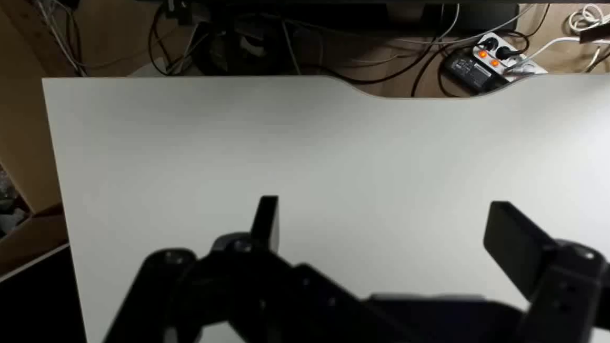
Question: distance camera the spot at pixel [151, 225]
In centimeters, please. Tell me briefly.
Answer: Relative to the camera, the spot at pixel [151, 225] sits at a depth of 64.6 cm.

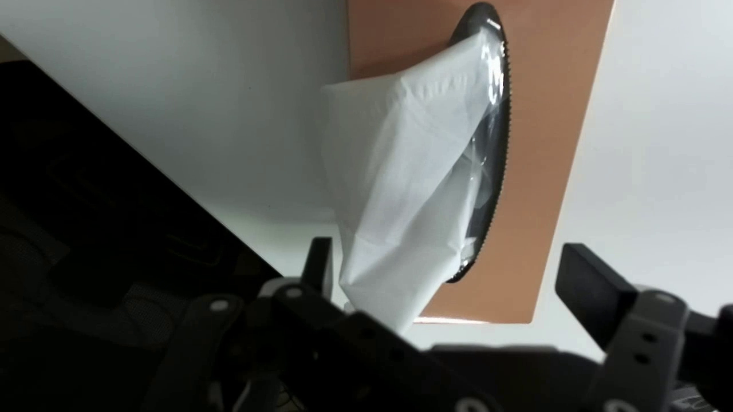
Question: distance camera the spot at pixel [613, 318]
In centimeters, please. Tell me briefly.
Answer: Relative to the camera, the spot at pixel [613, 318] sits at a depth of 12.7 cm.

